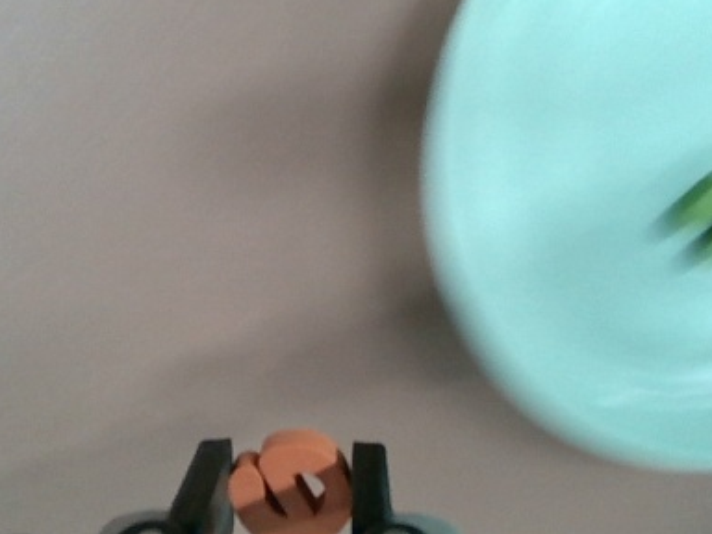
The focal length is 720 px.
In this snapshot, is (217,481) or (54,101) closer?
(217,481)

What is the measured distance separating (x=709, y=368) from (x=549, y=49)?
117 millimetres

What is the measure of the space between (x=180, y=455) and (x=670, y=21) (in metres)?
0.197

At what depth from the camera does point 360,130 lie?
20.6 cm

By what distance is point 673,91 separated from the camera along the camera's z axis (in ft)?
0.689

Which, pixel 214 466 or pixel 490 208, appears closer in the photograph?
pixel 214 466

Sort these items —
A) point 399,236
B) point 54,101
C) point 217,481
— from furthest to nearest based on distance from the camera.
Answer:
1. point 399,236
2. point 54,101
3. point 217,481

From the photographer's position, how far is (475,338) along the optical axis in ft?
0.752

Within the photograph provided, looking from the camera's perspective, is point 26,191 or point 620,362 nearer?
point 26,191

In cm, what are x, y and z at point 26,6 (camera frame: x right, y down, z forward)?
(-8.8, -7.0, 18.5)

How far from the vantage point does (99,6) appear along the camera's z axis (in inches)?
7.38

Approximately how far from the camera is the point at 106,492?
229mm

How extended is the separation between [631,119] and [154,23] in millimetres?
139

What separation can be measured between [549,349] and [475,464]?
1.95 inches

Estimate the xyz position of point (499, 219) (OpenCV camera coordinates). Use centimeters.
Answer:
(4.2, -1.4, 20.9)

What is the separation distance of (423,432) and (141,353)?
0.305 feet

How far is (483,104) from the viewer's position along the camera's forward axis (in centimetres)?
19.5

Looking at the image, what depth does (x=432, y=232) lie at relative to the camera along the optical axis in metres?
0.217

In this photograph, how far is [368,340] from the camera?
22.5 centimetres

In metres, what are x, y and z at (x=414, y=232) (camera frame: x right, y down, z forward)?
(0.017, -0.011, 0.216)

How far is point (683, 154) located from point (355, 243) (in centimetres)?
10.3

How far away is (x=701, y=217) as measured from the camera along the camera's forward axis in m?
0.220

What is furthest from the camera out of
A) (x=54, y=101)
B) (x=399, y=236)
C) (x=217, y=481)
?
(x=399, y=236)
